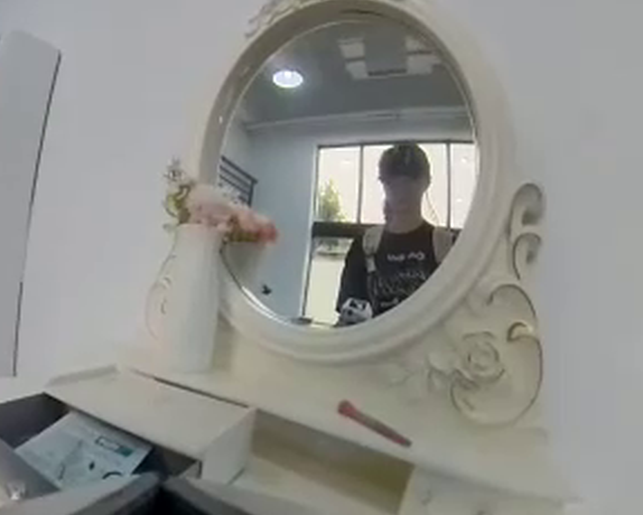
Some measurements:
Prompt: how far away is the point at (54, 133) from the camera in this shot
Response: 91.0 centimeters

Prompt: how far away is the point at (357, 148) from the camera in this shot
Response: 58.6 centimeters

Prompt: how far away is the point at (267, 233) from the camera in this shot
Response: 61.0 centimeters

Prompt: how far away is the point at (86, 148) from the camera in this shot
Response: 81.5 centimeters

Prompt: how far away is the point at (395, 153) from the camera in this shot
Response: 56.5 centimeters

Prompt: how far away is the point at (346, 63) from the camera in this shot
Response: 60.9 centimeters

